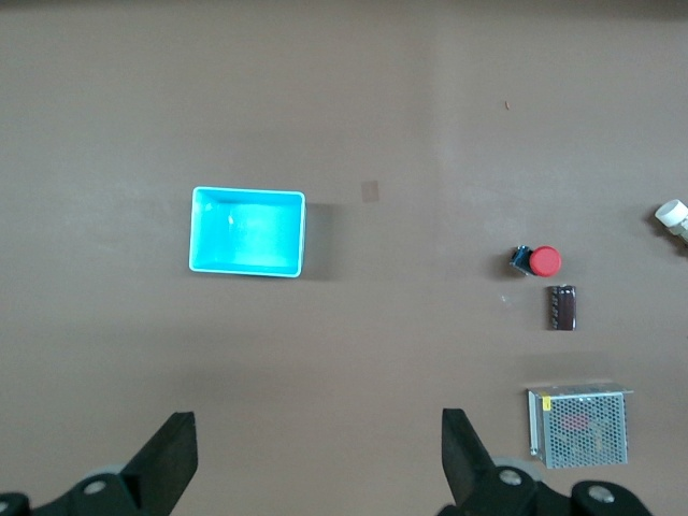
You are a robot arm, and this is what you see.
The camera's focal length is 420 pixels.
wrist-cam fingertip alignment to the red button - Right by 25.4 cm, then up by 3.7 cm.
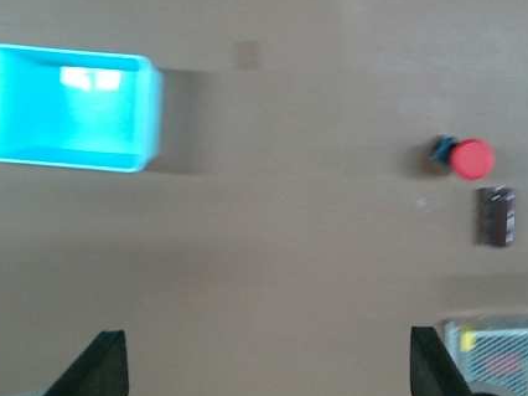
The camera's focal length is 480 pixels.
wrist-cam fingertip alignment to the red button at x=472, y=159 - Right by 16.7 cm, then up by 3.7 cm.
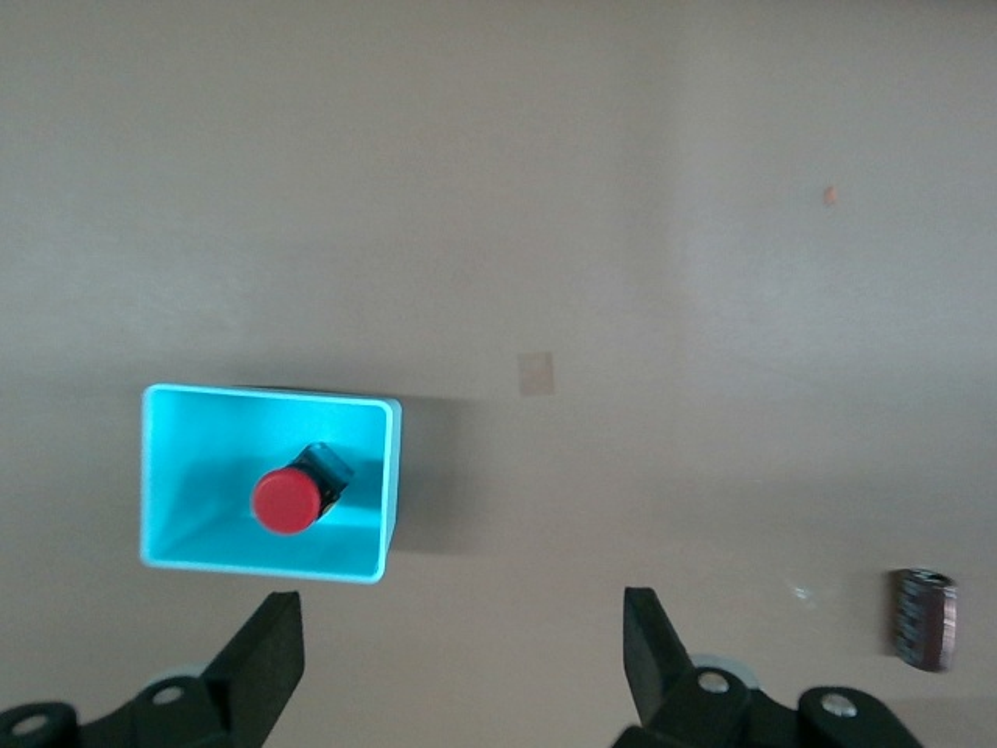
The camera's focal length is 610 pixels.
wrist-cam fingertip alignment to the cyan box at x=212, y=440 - Left by 18.4 cm, then up by 0.2 cm.
